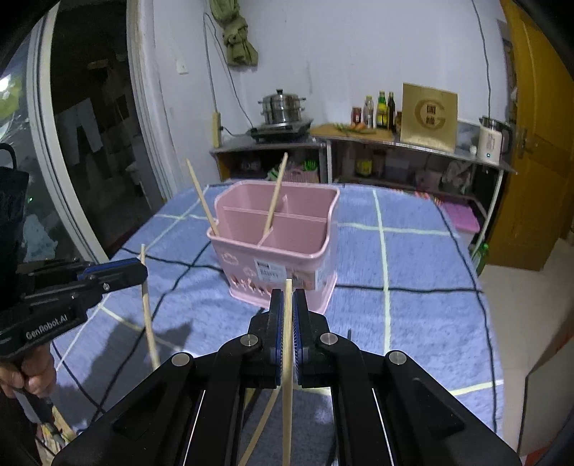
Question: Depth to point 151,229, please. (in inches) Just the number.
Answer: 20.1

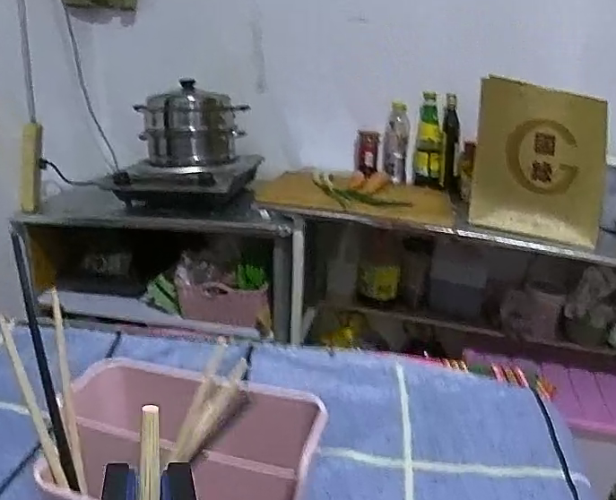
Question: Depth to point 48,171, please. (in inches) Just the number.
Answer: 55.7

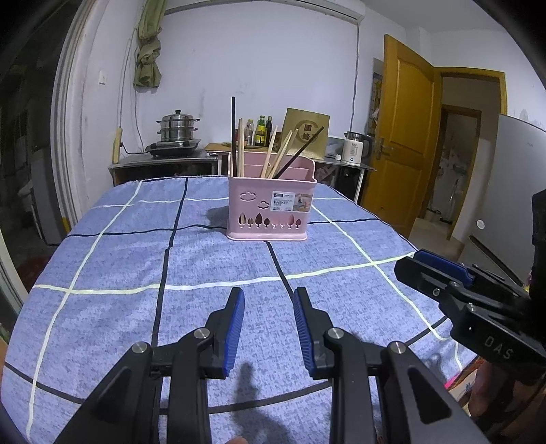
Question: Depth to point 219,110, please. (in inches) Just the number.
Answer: 55.0

